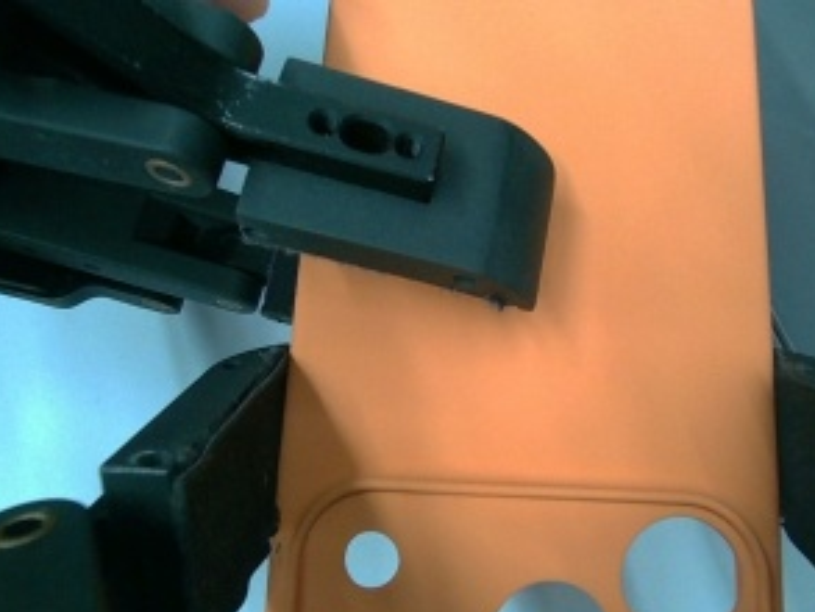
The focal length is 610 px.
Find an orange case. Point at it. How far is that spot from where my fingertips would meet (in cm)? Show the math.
Where the fingertips would meet: pixel (511, 368), depth ~ 11.2 cm
Orange case: pixel (502, 435), depth ~ 8.1 cm
Forward = object depth - fingertip depth = 8.1 - 11.2 = -3.1 cm
Right of the fingertips ~ -0.4 cm
Down from the fingertips ~ 0.7 cm
Distance = sqrt(forward**2 + right**2 + down**2) = sqrt((-3.1)**2 + (-0.4)**2 + 0.7**2) = 3.2 cm
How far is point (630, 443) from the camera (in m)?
0.081
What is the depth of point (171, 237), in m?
0.111
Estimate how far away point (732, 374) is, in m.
0.082
